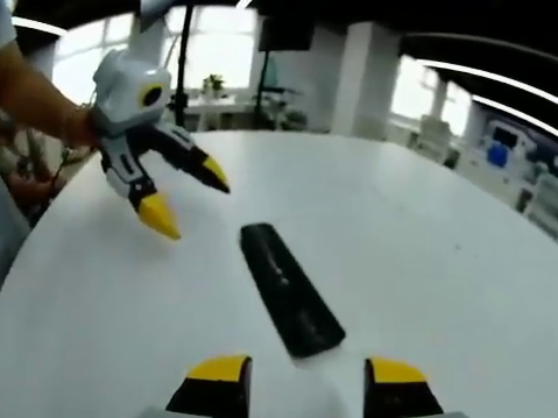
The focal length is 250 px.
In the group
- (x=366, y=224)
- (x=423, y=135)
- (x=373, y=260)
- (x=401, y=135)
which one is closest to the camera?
(x=373, y=260)

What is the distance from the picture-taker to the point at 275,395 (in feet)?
0.39

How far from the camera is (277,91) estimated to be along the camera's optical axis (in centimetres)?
184.2

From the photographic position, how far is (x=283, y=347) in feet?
0.49

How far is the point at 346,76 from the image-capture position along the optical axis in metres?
3.62

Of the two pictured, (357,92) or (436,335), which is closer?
(436,335)

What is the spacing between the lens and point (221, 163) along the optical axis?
466mm

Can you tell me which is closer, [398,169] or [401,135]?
[398,169]

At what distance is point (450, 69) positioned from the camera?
11.671 ft

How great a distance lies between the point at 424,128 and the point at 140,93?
3.12m

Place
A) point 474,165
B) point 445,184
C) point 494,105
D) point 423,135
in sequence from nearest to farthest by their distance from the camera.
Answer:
point 445,184 < point 474,165 < point 423,135 < point 494,105

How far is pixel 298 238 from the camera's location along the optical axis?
269mm

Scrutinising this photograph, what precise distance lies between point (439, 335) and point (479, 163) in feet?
8.55

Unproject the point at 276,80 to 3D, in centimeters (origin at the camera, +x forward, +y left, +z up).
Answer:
(176.8, 4.1, 102.1)

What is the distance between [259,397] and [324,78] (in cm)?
466.1

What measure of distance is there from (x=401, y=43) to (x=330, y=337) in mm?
5065

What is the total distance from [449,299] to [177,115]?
1.04 m

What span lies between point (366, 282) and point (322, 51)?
4596 mm

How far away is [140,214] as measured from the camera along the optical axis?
205 mm

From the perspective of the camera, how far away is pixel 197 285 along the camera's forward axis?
194 mm

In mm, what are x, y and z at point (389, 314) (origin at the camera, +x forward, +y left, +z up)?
(180, -93, -89)

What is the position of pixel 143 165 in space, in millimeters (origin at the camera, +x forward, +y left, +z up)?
(439, 272, 93)

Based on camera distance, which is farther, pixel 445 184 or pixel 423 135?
pixel 423 135
